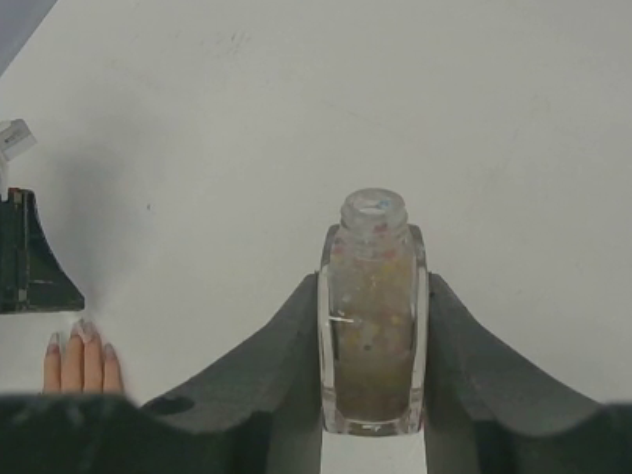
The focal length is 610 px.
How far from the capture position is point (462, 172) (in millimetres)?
531

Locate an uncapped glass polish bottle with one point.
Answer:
(374, 316)

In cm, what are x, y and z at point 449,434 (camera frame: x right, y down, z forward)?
(1.7, 2.5, 7.8)

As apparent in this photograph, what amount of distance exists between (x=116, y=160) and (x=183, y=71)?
0.391 ft

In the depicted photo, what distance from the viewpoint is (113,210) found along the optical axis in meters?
0.644

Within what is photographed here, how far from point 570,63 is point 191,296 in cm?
40.8

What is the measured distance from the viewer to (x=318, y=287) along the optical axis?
13.0cm

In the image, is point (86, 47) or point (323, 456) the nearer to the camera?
point (323, 456)

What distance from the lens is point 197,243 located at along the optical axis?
598 mm

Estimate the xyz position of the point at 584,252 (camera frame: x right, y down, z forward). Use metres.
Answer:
(0.218, 0.013, 0.478)

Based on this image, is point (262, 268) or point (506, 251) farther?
point (262, 268)

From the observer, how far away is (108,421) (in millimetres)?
40

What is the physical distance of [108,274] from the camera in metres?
0.620

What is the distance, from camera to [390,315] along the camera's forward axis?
0.113m

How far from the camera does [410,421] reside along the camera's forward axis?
12.2cm

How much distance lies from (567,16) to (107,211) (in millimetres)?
492

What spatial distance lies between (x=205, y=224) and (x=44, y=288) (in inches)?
5.82

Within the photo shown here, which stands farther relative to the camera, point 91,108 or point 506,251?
point 91,108
